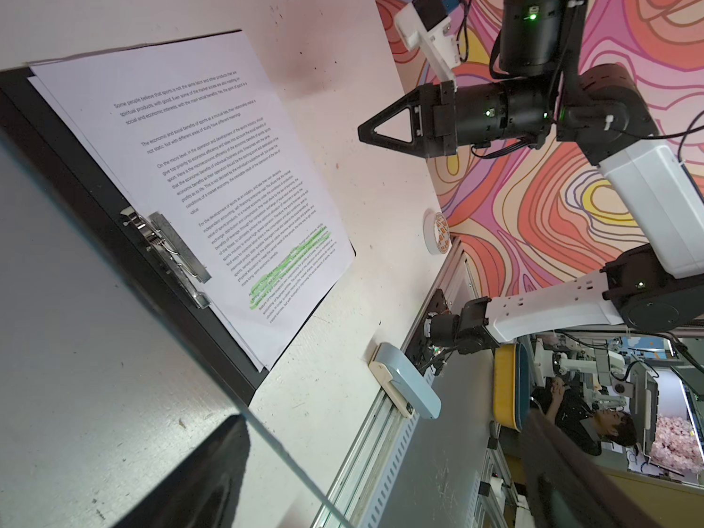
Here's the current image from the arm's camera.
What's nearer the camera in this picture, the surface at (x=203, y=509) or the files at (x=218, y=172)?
the surface at (x=203, y=509)
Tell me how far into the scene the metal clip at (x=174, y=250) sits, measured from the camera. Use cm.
30 cm
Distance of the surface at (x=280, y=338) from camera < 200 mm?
no
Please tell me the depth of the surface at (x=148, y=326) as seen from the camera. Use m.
0.28 m
